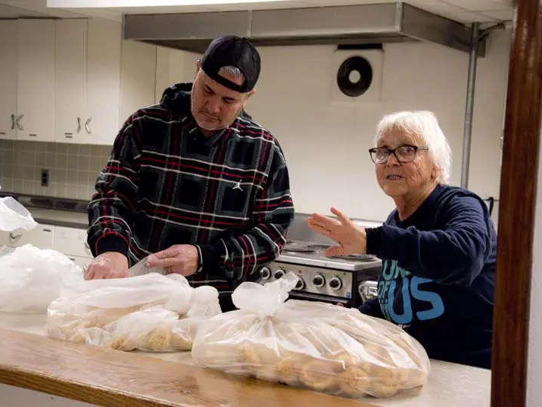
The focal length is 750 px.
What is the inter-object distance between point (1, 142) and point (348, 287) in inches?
129

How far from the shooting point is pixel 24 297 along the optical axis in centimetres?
178

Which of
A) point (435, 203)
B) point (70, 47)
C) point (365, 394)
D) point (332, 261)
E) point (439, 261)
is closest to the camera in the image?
point (365, 394)

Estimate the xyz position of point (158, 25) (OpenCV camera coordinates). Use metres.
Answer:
(-0.57, -0.90, 3.79)

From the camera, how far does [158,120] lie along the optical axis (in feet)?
6.97

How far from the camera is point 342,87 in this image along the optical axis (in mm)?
4177

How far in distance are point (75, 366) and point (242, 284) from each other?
0.35 m

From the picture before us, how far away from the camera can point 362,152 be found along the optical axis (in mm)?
4187

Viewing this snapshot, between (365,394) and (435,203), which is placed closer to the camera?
(365,394)

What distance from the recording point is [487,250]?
1668mm

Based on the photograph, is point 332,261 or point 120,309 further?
point 332,261

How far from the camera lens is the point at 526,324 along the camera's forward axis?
101cm

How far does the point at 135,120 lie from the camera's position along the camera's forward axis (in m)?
2.12

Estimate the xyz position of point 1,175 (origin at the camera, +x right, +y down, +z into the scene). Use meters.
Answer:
(-2.04, -0.21, 5.66)

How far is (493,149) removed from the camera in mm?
3833

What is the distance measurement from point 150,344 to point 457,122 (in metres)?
2.79

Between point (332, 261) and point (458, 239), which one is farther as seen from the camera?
point (332, 261)

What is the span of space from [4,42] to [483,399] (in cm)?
459

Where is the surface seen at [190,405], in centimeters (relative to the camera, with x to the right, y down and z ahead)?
(-13, 32, 118)

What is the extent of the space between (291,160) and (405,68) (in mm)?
870

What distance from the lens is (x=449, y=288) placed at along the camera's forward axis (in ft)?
5.63

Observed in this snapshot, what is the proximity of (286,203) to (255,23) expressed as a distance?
1.61 m

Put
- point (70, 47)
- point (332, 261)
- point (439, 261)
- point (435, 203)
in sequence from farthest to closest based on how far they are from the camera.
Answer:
point (70, 47)
point (332, 261)
point (435, 203)
point (439, 261)
